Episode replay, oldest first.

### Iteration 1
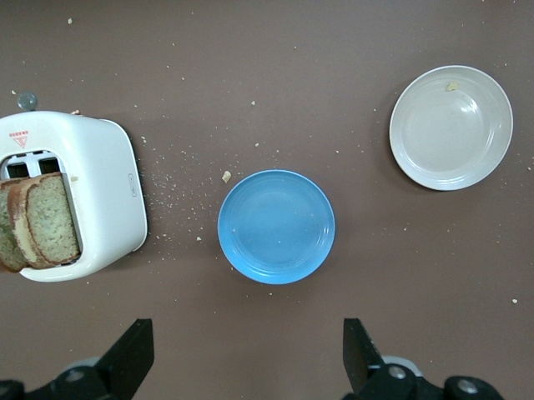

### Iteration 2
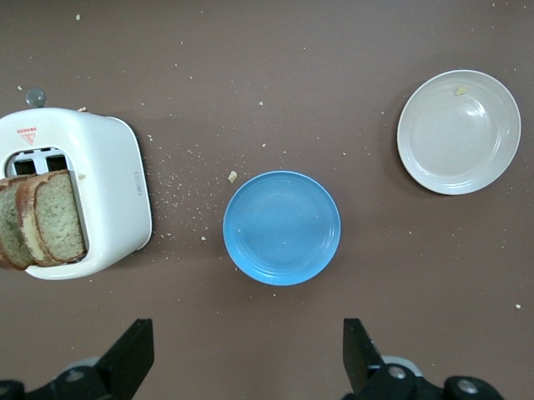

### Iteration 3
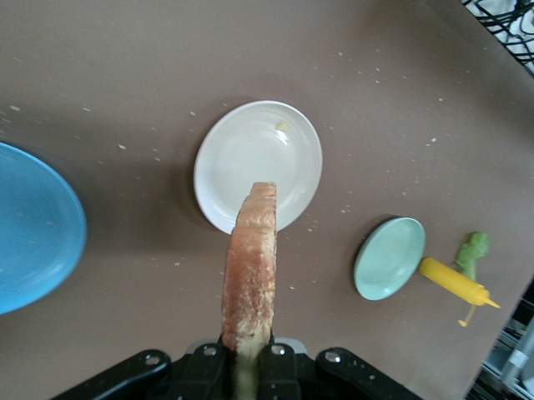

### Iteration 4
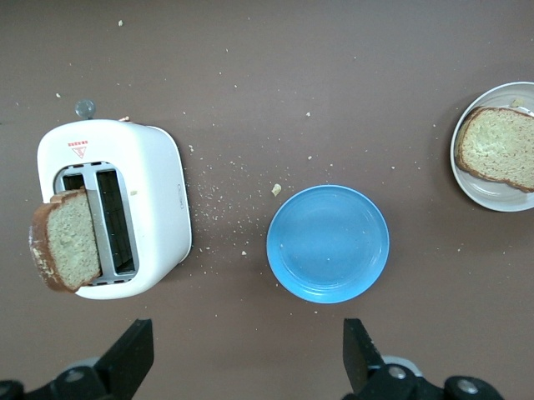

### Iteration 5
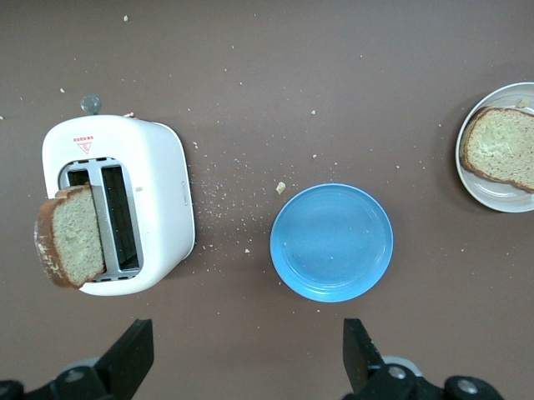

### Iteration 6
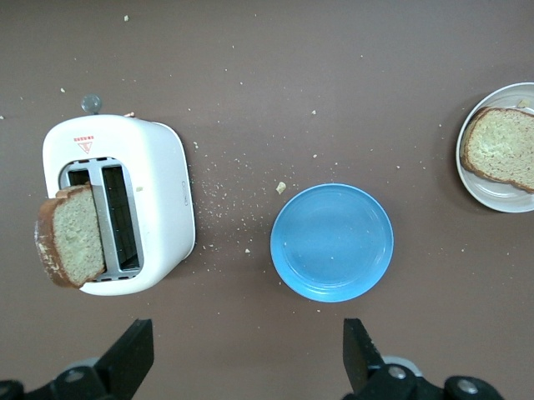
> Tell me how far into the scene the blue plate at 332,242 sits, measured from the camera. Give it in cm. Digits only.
54.2
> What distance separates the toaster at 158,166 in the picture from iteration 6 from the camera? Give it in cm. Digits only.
40.4
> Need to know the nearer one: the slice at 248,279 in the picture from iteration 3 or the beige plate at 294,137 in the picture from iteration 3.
slice
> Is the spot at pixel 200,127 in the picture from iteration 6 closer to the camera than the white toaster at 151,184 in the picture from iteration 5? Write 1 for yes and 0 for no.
0
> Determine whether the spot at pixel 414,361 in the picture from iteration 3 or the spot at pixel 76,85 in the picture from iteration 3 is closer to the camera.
spot at pixel 76,85 in the picture from iteration 3
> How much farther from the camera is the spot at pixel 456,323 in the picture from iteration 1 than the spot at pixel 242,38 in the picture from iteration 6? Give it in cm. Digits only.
8.6
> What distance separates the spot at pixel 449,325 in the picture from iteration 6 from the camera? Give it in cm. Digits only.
56.4
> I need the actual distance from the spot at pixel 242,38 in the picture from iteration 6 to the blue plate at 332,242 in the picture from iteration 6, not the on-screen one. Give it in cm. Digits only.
35.7
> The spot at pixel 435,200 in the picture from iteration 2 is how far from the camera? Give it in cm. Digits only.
55.7
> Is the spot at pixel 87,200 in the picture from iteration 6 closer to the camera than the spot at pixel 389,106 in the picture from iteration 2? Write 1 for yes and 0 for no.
1
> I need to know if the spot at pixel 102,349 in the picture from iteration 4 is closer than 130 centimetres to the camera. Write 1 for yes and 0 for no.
1
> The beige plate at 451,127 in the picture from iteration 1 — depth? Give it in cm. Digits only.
53.3
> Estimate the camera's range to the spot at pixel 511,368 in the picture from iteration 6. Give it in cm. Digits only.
57.2
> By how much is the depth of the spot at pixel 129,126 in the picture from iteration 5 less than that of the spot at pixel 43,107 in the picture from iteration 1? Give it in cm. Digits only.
17.4
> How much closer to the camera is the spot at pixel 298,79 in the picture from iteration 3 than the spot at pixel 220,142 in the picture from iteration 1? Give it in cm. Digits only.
9.5
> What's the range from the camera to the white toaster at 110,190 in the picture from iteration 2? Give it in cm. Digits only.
43.3
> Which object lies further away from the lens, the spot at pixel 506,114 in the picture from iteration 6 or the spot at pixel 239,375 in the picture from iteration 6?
spot at pixel 239,375 in the picture from iteration 6
